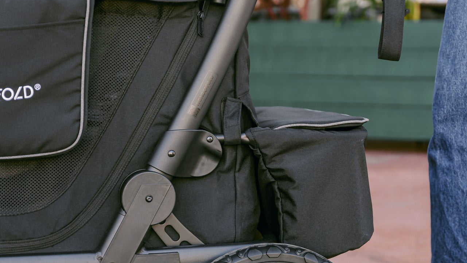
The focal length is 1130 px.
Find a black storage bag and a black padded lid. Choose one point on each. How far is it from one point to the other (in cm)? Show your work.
Black storage bag: at (312, 178), depth ≈ 194.1 cm
Black padded lid: at (304, 118), depth ≈ 200.0 cm
Gap in the image plane ≈ 10.7 cm
Depth gap = 200.0 - 194.1 = 5.9 cm
Total distance = sqrt(gap in the image plane^2 + depth gap^2) = sqrt(10.7^2 + 5.9^2) = 12.2 cm
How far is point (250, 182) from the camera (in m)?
1.97
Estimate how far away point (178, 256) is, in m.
1.94
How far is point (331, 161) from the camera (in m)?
1.95
